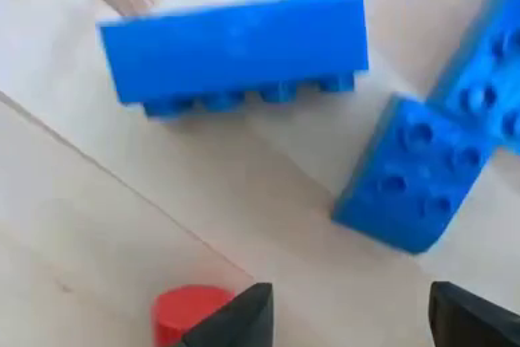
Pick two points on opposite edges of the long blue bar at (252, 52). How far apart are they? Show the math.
Actual size ≈ 6.4 cm
Edges: (111, 74), (364, 36)
Apparent size = sqrt((364 - 111)^2 + (74 - 36)^2) = 256 px
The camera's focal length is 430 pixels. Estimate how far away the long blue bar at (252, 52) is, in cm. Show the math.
Depth = focal length * actual size / apparent size = 430 * 6.4 / 256 = 10.8 cm
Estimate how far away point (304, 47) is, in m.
0.109
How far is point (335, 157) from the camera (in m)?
0.151
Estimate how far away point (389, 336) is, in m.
0.179
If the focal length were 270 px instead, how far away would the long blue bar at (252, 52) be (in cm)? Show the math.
Depth = focal length * actual size / apparent size = 270 * 6.4 / 256 = 6.8 cm
